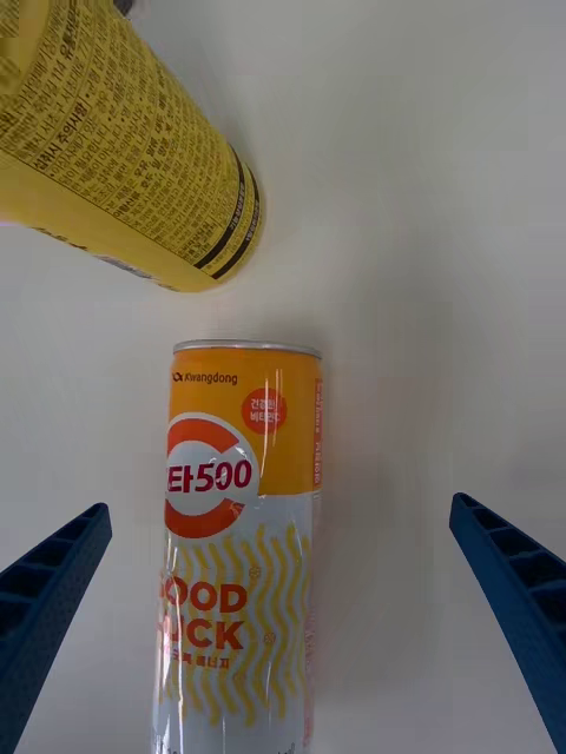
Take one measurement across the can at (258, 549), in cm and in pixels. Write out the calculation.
Actual size ≈ 4.5 cm
Endpoints: (165, 545), (311, 552)
Size in the image = √((311 - 165)² + (552 - 545)²) = 146 px
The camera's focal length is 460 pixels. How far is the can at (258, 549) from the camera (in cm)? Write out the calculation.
Distance from the camera = focal length × actual size / size in the image = 460 × 4.5 / 146 = 14.2 cm
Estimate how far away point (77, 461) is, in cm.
22.0
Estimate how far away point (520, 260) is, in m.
0.159
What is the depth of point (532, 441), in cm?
15.3
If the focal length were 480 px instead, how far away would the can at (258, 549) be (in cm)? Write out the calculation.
Distance from the camera = focal length × actual size / size in the image = 480 × 4.5 / 146 = 14.8 cm
